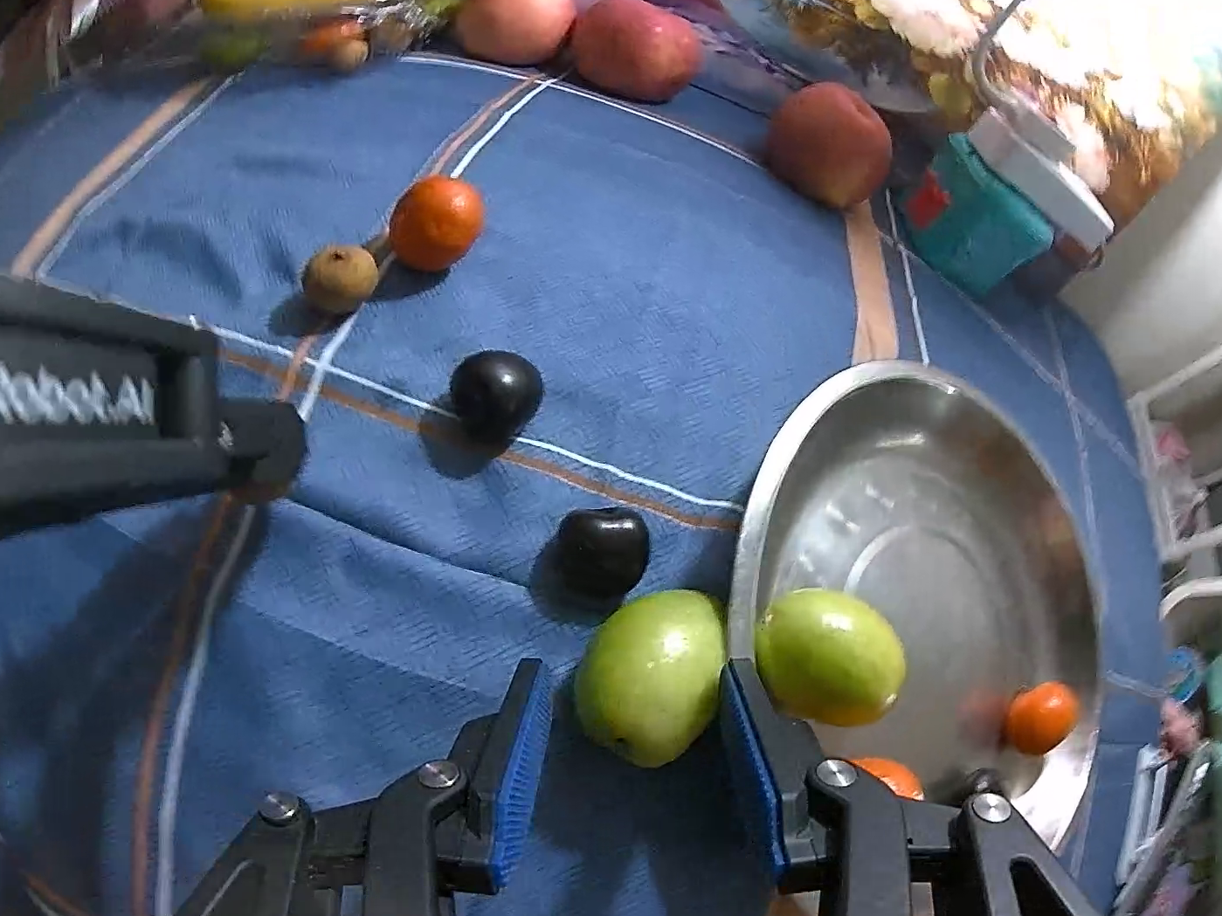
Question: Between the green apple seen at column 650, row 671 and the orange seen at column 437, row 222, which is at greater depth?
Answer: orange

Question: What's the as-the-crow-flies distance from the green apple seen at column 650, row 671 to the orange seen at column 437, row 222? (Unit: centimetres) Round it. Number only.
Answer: 15

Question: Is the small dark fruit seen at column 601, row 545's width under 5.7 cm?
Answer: Yes.

